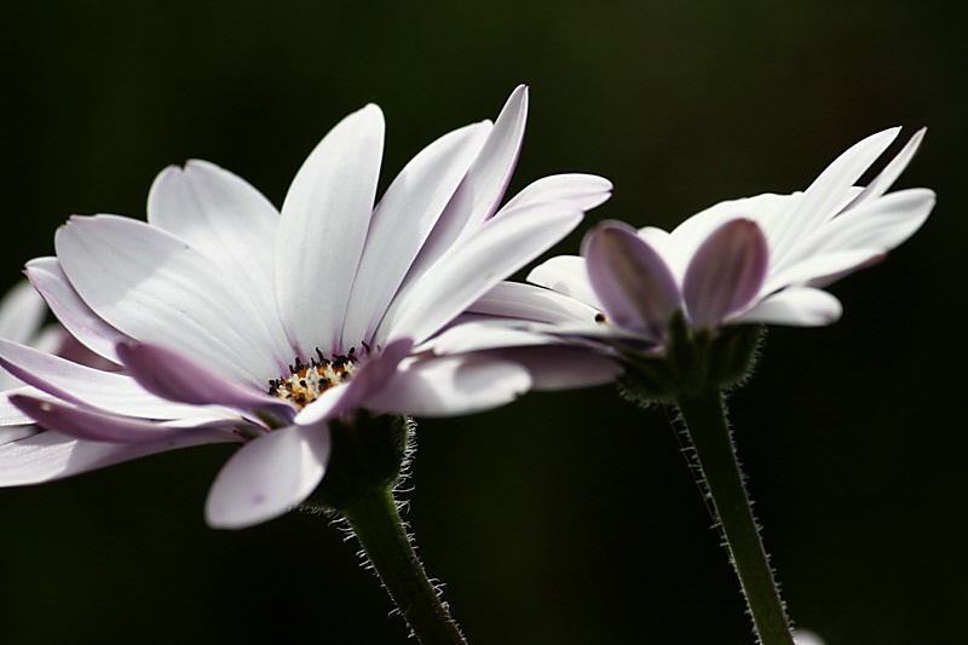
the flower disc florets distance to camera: 22 centimeters
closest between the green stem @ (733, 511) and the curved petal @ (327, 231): the green stem
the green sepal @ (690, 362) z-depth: 18 centimeters
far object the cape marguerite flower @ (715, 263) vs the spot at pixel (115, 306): the spot at pixel (115, 306)
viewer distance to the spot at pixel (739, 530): 18 centimeters
